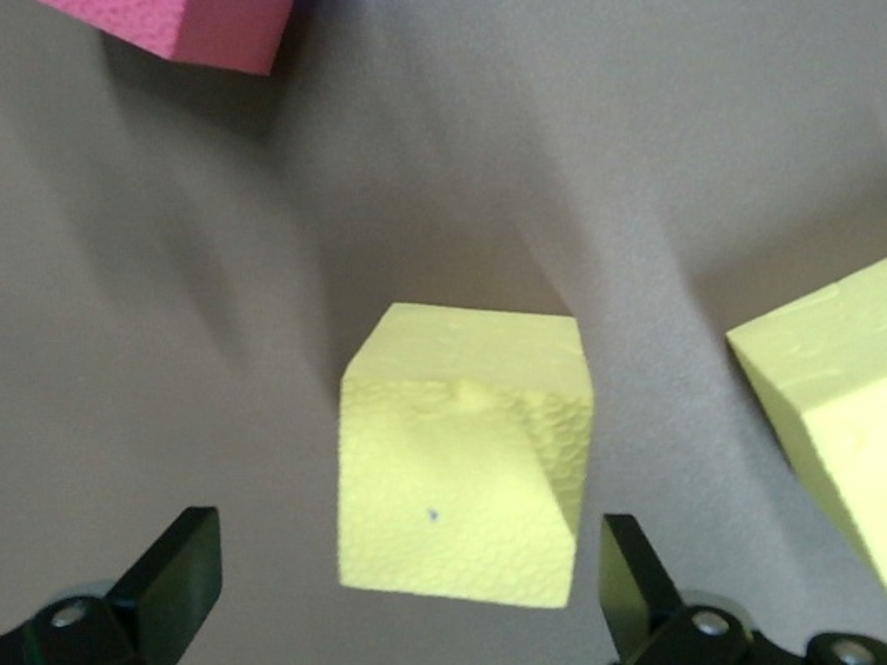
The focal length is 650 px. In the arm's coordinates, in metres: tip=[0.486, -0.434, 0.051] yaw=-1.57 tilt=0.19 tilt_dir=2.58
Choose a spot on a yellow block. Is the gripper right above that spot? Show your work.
Yellow block: pixel (466, 480)
Where the gripper would land: (411, 546)
Error right in the picture: about 0.014 m
Error up in the picture: about 0.022 m
Picture right, in the arm's axes = (cos(yaw), sin(yaw)) = (cos(-1.57), sin(-1.57)) = (0.001, -1.000)
Picture up, in the arm's axes = (-sin(yaw), cos(yaw)) = (1.000, 0.001)
Move = error right * picture right + error up * picture up = 0.014 * (0.001, -1.000) + 0.022 * (1.000, 0.001) = (0.022, -0.014) m
New position = tip + move = (0.486, -0.434) + (0.022, -0.014) = (0.508, -0.448) m
Length of the move = sqrt(0.022^2 + (-0.014)^2) = 0.026 m
Lined up (within 0.02 m)? 0.026 >= 0.02, so no
